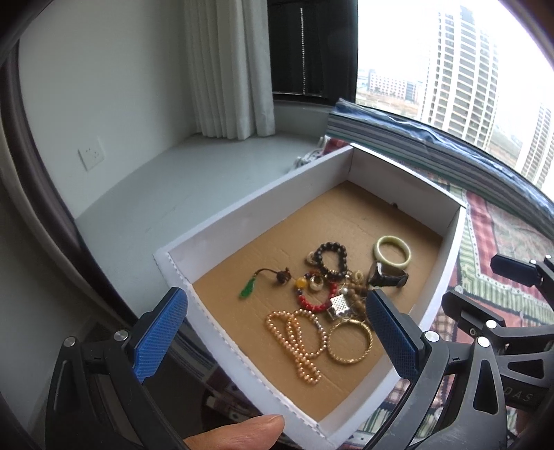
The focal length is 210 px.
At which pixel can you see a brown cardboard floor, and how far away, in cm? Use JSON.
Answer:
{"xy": [249, 252], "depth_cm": 37.5}

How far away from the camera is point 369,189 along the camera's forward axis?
486mm

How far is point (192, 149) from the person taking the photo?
0.76m

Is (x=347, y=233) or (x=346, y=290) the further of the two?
(x=347, y=233)

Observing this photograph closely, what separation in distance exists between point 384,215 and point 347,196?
0.10 meters

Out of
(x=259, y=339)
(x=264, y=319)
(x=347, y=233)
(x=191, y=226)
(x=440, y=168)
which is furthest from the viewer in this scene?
(x=440, y=168)

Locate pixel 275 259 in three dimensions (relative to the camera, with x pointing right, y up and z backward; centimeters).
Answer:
(0.1, -5.2, -36.4)

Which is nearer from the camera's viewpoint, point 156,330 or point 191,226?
point 156,330

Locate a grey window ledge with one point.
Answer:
[166,194]

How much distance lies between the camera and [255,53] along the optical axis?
1.788 feet

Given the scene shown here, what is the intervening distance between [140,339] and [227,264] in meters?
0.30

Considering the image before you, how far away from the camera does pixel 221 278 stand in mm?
342

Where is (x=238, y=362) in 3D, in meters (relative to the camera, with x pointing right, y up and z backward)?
(-0.033, -0.121, -0.165)

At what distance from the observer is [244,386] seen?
14.8 centimetres

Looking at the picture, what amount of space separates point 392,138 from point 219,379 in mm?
758

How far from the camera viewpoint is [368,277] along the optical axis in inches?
12.43

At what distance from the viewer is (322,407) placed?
19.5 centimetres

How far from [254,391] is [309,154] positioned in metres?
0.61

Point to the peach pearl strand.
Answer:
(297, 343)

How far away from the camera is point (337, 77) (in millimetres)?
640

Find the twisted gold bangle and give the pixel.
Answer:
(349, 341)
